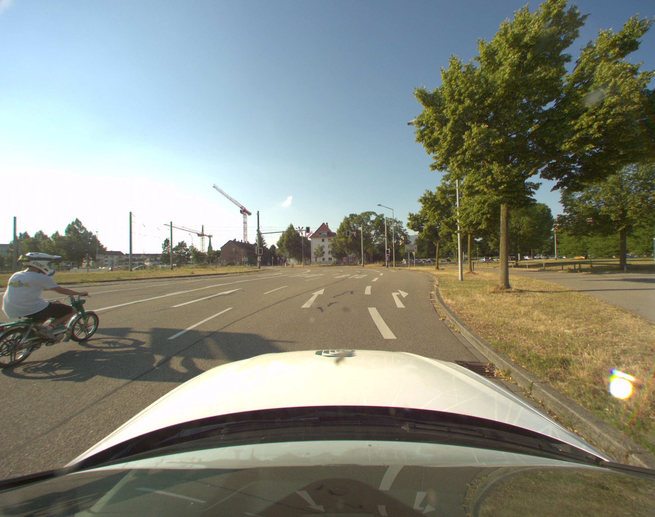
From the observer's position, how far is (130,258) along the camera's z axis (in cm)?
3482

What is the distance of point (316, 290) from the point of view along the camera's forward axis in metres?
11.7

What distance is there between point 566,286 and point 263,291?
44.0 feet

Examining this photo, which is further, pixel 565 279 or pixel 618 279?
pixel 565 279

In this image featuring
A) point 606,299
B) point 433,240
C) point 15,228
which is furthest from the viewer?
point 15,228

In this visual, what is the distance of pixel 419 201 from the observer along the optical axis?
20205mm

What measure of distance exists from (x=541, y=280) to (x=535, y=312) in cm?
932

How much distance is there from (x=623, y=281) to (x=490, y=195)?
30.3 ft

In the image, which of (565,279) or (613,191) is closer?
(565,279)

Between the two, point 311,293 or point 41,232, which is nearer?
point 311,293

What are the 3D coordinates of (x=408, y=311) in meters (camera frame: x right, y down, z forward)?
(2.18, 1.55, 7.02)

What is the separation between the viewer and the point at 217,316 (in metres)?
6.69

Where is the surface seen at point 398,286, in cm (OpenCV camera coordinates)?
(357, 156, 1312)

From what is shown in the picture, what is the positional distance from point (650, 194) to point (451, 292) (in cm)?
1513

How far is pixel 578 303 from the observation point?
7102 mm

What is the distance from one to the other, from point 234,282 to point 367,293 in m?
10.4

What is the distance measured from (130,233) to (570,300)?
149 feet

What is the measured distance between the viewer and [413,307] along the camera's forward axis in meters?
7.58

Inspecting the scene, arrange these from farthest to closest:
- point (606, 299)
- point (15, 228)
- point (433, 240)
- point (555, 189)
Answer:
point (15, 228) → point (433, 240) → point (555, 189) → point (606, 299)

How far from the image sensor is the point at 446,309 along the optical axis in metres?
6.79

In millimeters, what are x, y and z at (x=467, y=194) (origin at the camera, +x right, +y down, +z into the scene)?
(4710, -2149, 8499)

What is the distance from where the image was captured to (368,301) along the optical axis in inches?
343

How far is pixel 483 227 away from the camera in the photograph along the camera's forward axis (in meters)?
12.0
